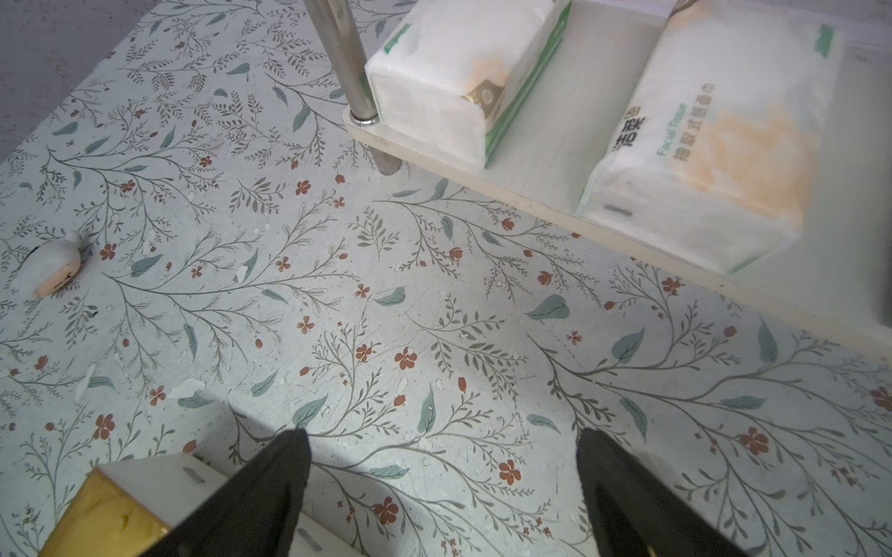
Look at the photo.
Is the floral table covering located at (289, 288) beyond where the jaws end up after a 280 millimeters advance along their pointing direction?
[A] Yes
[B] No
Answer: [B] No
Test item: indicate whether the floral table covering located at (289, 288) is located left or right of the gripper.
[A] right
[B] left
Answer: [B] left
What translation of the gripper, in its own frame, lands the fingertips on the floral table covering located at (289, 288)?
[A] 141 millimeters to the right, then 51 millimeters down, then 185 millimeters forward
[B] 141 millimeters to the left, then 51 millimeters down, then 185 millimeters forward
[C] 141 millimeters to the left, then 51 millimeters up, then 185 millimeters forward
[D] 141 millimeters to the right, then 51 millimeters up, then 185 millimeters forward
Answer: [B] 141 millimeters to the left, then 51 millimeters down, then 185 millimeters forward
